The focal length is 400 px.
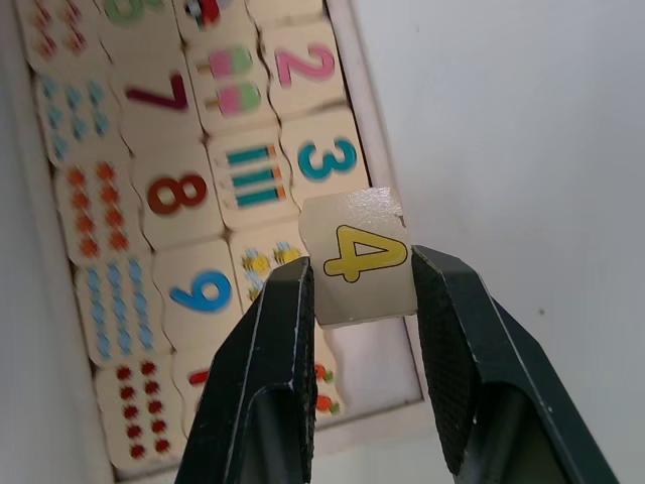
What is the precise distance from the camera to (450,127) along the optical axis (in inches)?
5.79

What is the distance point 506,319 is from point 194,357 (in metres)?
0.11

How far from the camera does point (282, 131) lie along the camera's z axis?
0.467 feet

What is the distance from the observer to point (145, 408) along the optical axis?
138 mm

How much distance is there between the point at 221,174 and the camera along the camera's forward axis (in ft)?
0.46

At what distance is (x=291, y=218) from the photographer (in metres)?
0.14

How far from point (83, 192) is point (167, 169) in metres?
0.03

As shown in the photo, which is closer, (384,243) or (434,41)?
(384,243)

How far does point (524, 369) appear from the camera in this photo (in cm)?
6.0

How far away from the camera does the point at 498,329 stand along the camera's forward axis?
0.07m

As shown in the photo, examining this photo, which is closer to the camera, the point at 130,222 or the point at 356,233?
the point at 356,233

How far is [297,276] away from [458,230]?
0.08 m

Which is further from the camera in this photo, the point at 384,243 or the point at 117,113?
the point at 117,113

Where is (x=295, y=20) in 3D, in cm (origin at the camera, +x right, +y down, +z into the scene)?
(-0.9, -8.2, 14.4)

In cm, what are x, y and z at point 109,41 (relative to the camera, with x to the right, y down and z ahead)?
(-7.7, -7.3, 14.2)

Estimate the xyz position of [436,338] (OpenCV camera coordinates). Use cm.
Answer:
(2.4, 2.0, 8.0)

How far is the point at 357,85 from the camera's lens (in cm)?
14.6

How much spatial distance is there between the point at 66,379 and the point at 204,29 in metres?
0.14

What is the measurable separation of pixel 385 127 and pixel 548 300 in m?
0.09

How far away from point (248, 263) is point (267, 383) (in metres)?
0.08

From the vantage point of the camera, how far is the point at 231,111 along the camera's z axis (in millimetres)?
142
